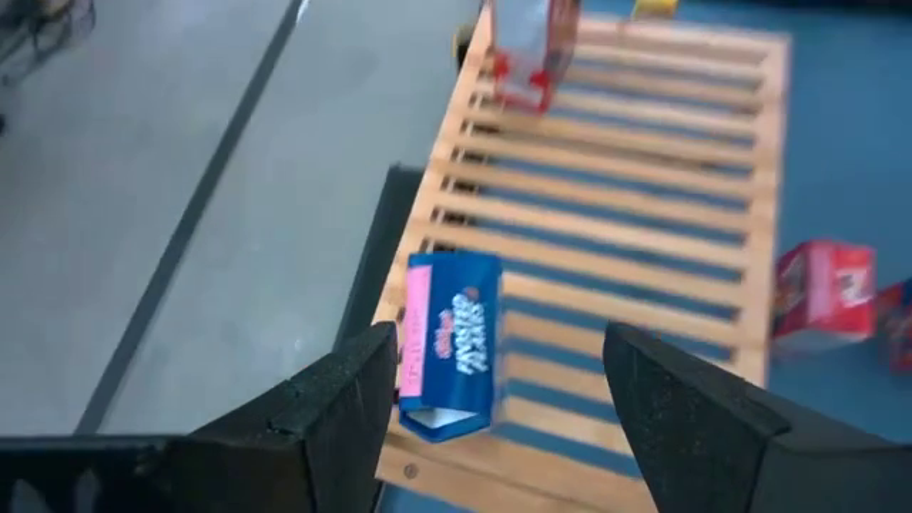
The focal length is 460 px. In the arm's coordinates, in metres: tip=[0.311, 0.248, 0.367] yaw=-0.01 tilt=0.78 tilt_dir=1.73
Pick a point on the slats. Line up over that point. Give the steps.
Slats: pixel (556, 334)
Going straight down, the gripper lands at: (530, 416)
Offset right in the image ~ 0.020 m
Offset up in the image ~ 0.051 m
Image right, in the arm's axes = (cos(yaw), sin(yaw)) = (cos(-0.01), sin(-0.01)) = (1.000, -0.010)
Image up, in the arm's axes = (-sin(yaw), cos(yaw)) = (0.010, 1.000)
Move = offset right * image right + offset up * image up = 0.020 * (1.000, -0.010) + 0.051 * (0.010, 1.000) = (0.021, 0.051) m
New position = tip + move = (0.311, 0.248) + (0.021, 0.051) = (0.332, 0.299) m
Length of the move = sqrt(0.021**2 + 0.051**2) = 0.055 m
Lined up to begin with (within 0.02 m)? 0.055 >= 0.02, so no
